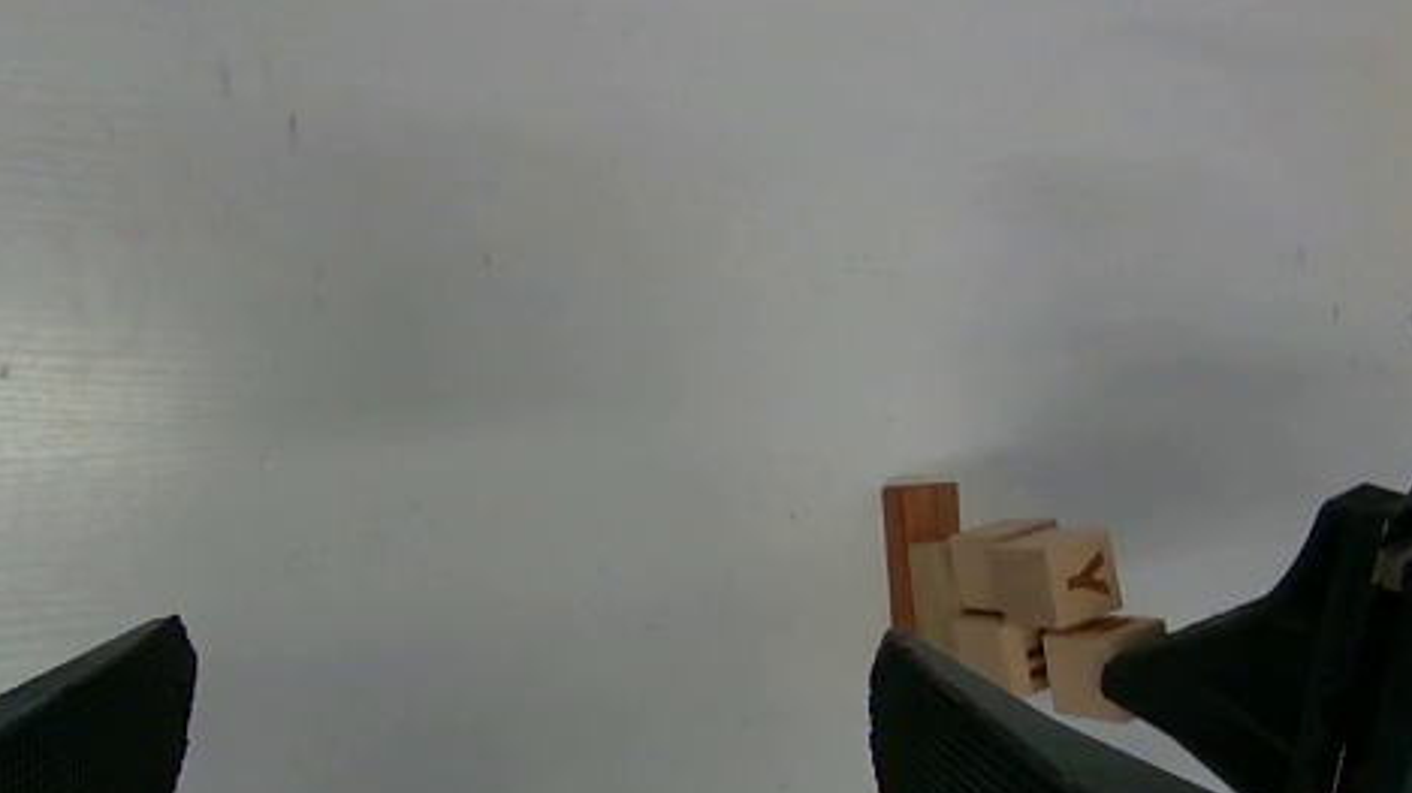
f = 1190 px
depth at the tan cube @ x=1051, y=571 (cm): 41
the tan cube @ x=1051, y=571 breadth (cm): 4
